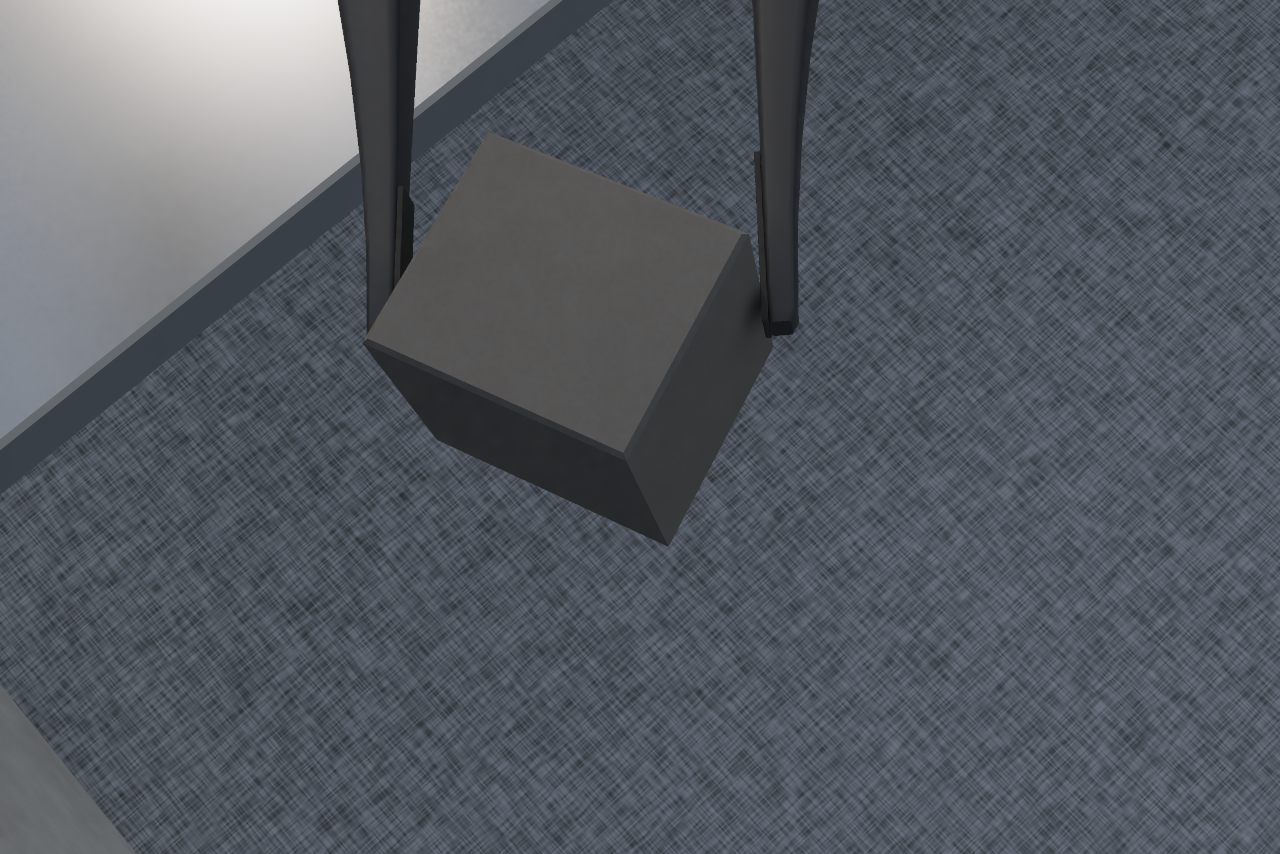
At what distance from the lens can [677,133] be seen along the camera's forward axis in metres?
1.303

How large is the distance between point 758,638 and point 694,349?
98.1 centimetres

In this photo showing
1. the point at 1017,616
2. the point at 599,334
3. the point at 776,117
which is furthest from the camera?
the point at 1017,616

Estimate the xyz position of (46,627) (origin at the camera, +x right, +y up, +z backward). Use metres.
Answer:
(-0.416, -0.141, -1.194)

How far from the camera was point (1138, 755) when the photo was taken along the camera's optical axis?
1.166 m

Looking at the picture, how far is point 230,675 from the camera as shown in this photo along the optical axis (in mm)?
1184

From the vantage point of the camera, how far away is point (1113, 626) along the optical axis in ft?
3.911

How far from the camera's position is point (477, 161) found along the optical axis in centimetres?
23.7

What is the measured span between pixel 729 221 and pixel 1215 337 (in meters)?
0.368

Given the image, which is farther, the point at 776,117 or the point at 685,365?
the point at 776,117

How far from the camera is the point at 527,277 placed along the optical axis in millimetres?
229

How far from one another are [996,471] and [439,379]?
1037 millimetres

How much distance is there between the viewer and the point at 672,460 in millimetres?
237

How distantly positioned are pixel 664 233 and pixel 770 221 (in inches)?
0.89

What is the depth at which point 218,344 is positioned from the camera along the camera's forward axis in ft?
4.117

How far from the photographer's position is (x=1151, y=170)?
1.293 m

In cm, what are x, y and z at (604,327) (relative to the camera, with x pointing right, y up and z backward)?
(-0.5, 1.3, -22.5)

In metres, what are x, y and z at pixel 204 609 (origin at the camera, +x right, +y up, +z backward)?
(-0.306, -0.128, -1.198)

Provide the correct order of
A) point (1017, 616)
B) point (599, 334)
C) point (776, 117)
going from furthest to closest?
point (1017, 616)
point (776, 117)
point (599, 334)

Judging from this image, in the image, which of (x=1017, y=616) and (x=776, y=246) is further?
(x=1017, y=616)

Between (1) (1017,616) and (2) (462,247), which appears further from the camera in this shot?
(1) (1017,616)

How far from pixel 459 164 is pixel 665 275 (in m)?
1.094

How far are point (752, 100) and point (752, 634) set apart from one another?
0.414 metres
